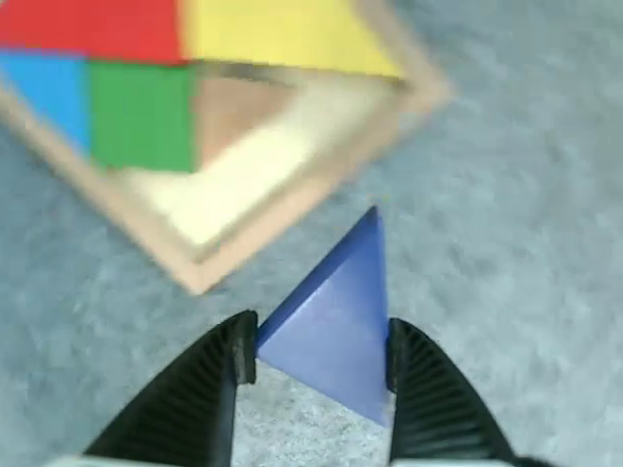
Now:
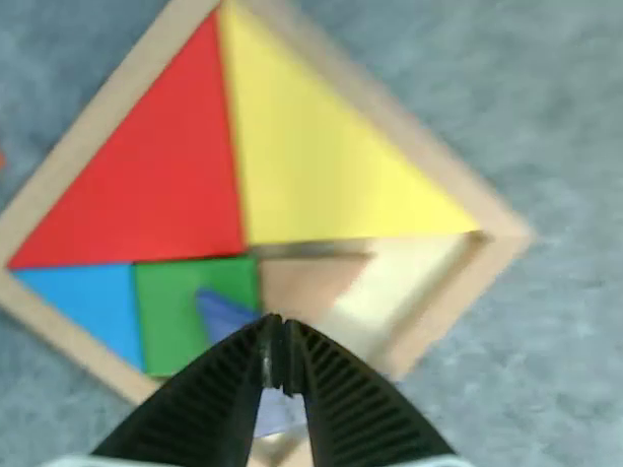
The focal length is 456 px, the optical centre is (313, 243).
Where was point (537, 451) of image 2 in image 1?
[422, 289]
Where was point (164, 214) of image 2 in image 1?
[115, 13]
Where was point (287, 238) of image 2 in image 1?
[227, 56]
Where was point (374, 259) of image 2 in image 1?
[306, 93]
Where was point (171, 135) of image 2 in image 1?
out of view
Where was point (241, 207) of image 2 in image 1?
[187, 18]
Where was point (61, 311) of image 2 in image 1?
[19, 92]
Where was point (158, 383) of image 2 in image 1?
[103, 175]
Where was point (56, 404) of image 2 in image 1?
[14, 183]
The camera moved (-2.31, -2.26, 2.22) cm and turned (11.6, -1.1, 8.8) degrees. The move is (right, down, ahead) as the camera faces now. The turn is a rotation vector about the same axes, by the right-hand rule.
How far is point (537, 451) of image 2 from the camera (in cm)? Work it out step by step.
Same point in image 1: (422, 289)
Lens distortion: small
Without the rotation = (422, 289) rotated by (-11.6, 1.1, -8.8) degrees = (449, 367)
Disparity in x = 449 - 537 = -88 px
Pixels from centre = 449 - 313 = 136 px
Depth = (focal length * move right - pixels from centre * move ahead) / disparity = (456 * (-2.31) - 136 * 2.22) / (-88) = (-1053.36 - 301.92) / (-88) = -1355.28 / (-88) = 15.4 cm
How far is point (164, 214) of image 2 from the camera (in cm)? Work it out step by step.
Same point in image 1: (115, 13)
Lens distortion: small
Without the rotation = (115, 13) rotated by (-11.6, 1.1, -8.8) degrees = (115, 149)
Disparity in y = 149 - 214 = -65 px
Pixels from centre = 149 - 243 = -94 px
Depth = (focal length * move down - pixels from centre * move ahead) / disparity = (456 * (-2.26) - (-94) * 2.22) / (-65) = (-1030.56 - (-208.68)) / (-65) = -821.88 / (-65) = 12.6 cm
